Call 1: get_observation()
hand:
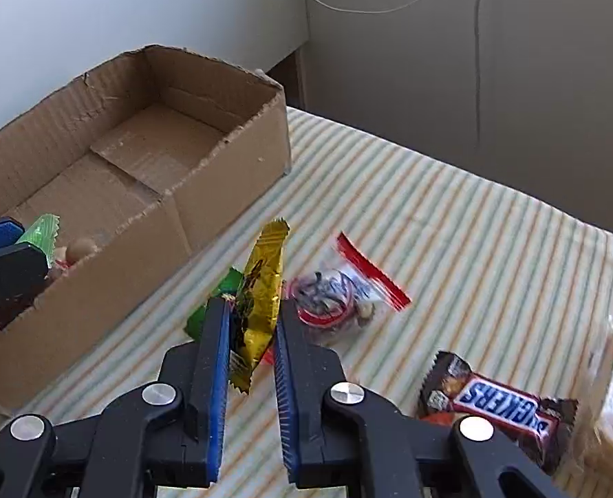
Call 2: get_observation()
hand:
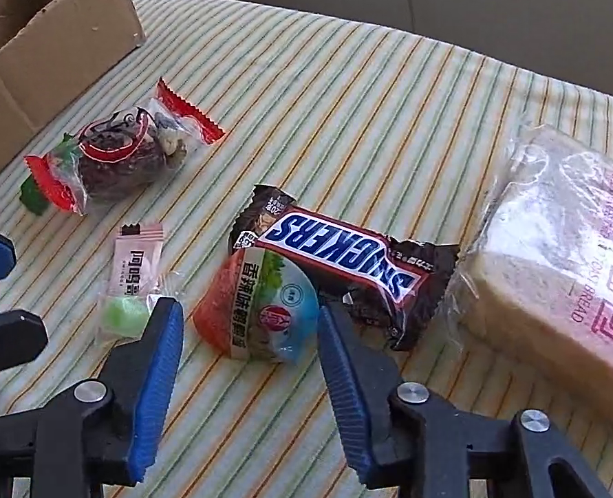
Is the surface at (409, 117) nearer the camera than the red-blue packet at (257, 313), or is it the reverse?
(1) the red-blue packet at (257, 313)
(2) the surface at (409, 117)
(1)
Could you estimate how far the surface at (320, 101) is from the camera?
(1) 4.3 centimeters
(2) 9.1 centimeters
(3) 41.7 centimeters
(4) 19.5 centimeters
(4)
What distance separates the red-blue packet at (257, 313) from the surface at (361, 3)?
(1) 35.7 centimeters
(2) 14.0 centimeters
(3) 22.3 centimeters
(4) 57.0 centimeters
(4)
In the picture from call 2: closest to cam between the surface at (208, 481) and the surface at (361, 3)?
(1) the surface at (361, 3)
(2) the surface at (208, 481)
(2)
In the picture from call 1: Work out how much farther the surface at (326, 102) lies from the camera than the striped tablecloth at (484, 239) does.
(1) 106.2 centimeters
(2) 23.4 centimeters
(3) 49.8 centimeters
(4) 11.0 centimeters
(3)
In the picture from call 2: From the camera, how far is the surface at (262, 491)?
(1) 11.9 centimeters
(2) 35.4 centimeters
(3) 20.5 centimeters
(1)
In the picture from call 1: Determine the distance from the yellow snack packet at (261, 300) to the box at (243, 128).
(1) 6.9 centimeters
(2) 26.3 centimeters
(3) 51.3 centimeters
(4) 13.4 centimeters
(4)
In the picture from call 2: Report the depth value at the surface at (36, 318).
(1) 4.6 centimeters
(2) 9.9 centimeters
(2)
